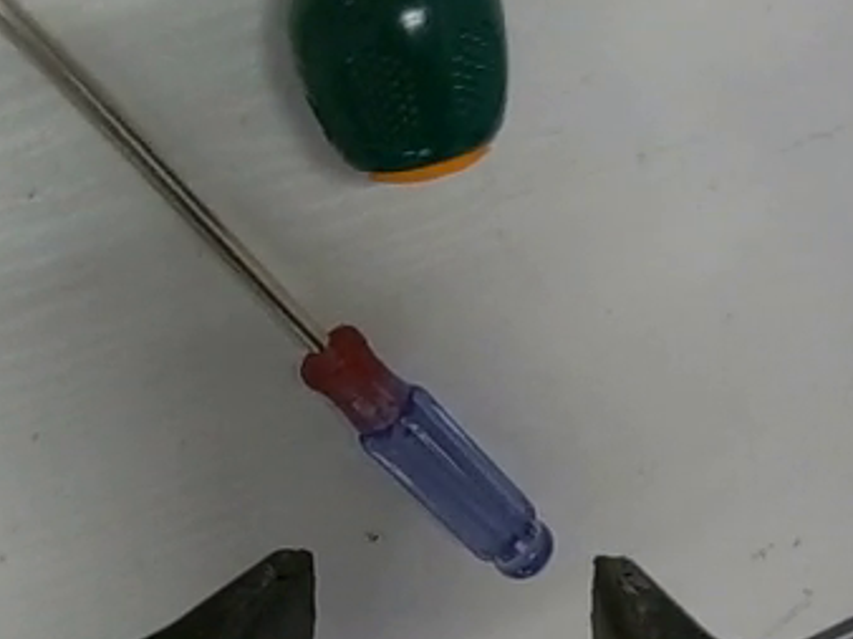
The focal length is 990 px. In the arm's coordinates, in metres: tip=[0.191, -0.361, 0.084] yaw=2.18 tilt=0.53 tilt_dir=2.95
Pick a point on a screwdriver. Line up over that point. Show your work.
Screwdriver: pixel (407, 430)
Spot straight below the gripper: (344, 409)
Error right in the picture: about 0.012 m
Error up in the picture: about -0.006 m
Picture right, in the arm's axes = (cos(yaw), sin(yaw)) = (cos(2.18), sin(2.18)) = (-0.572, 0.820)
Picture up, in the arm's axes = (-sin(yaw), cos(yaw)) = (-0.820, -0.572)
Move = error right * picture right + error up * picture up = 0.012 * (-0.572, 0.820) + (-0.006) * (-0.820, -0.572) = (-0.002, 0.013) m
Goal = tip + move = (0.191, -0.361) + (-0.002, 0.013) = (0.189, -0.348) m
Length of the move = sqrt((-0.002)^2 + 0.013^2) = 0.013 m
Lined up before moving (within 0.02 m)? 0.013 < 0.02, so yes
